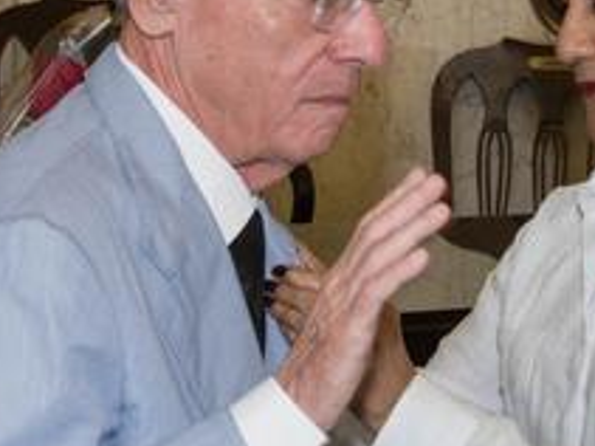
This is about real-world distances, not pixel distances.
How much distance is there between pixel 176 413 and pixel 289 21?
1.22ft

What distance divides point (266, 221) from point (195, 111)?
0.78ft

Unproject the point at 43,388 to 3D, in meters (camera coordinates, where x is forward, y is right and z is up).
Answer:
(1.78, -0.21, -0.13)

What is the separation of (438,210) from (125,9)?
0.40 m

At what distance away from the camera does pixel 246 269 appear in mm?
2160

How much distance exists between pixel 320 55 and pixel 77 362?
1.30 feet

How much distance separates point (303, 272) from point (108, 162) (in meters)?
0.29

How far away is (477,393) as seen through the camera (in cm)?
266

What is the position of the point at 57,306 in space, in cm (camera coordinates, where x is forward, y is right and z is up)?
(180, -20, -7)

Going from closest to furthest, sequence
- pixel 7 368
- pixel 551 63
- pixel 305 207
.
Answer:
pixel 7 368 < pixel 305 207 < pixel 551 63

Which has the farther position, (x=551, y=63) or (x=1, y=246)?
(x=551, y=63)

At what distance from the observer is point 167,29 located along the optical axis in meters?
2.01

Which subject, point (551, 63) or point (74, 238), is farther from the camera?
point (551, 63)

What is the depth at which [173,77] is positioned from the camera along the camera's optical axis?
2.03m

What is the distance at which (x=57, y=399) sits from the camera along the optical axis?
1.78m

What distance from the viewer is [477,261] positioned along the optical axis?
15.8 ft

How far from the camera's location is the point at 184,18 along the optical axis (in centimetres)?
199

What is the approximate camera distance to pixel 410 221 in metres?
1.84

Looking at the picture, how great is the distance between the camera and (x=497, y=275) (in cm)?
269

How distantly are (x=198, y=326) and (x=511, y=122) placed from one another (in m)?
4.40

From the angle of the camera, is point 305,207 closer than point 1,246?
No

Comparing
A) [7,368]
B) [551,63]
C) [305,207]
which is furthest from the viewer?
[551,63]

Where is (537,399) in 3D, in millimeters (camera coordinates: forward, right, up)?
(2488, 275, -202)
